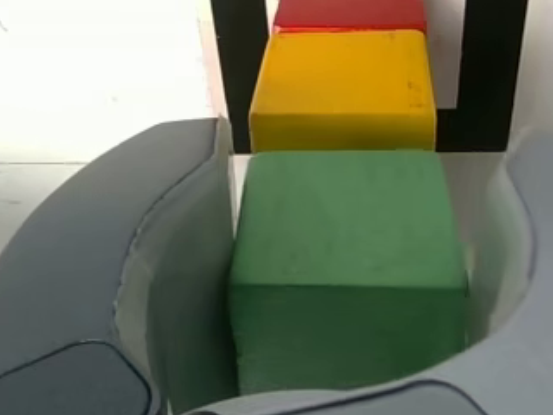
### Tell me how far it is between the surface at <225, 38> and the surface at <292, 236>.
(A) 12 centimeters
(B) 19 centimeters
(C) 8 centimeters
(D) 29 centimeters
(A)

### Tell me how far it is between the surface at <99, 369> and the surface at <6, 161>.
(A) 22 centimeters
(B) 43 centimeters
(A)

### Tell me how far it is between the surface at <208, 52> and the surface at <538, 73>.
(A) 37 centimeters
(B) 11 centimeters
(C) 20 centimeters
(B)

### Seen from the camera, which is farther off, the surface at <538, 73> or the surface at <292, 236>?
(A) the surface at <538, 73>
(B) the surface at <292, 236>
(A)

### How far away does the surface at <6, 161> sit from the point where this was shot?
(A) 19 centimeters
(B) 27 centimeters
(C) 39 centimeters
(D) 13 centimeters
(B)

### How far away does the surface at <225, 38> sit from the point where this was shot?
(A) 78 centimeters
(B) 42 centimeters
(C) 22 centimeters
(C)

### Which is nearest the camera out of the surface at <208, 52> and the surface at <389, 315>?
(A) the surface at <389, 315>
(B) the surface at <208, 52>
(A)

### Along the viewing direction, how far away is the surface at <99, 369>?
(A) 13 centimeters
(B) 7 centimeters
(B)

